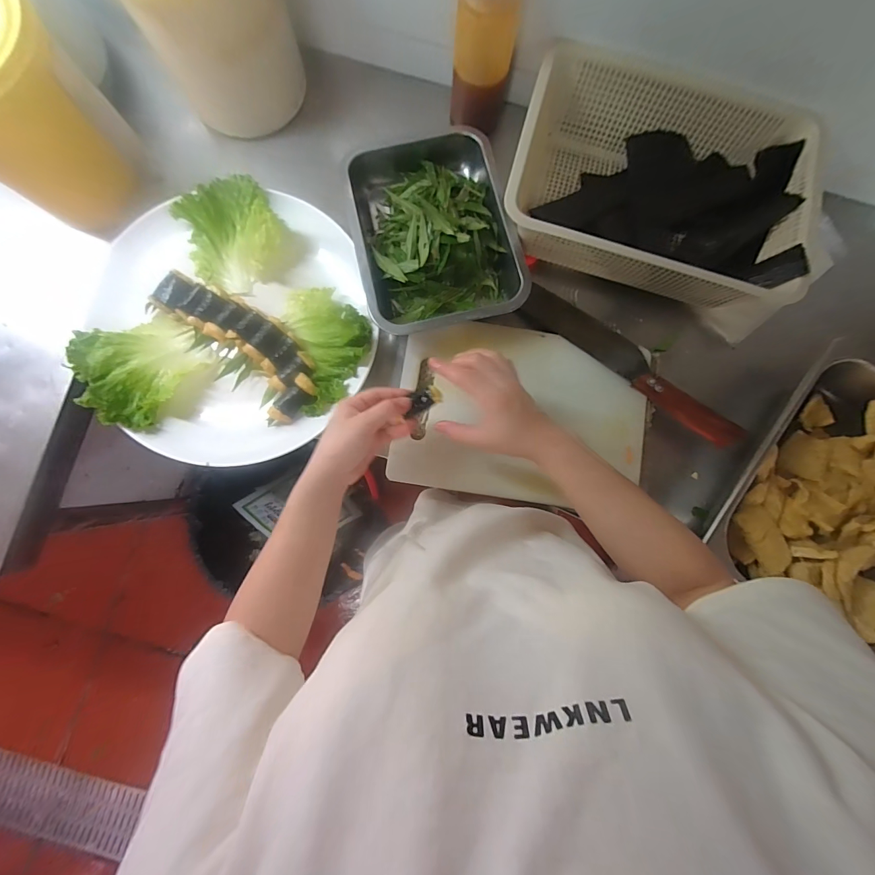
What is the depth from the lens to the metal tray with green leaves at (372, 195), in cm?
48.0
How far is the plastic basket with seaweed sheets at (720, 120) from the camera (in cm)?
47.9
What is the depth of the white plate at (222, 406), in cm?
48.0
